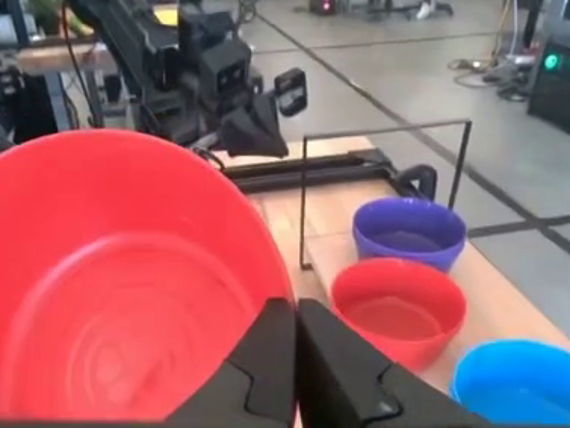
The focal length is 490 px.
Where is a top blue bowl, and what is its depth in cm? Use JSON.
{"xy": [407, 227], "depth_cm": 59.1}
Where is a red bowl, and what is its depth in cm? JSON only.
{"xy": [396, 300], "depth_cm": 51.6}
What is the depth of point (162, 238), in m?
0.153
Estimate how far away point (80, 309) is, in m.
0.159
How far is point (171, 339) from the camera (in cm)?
15.3
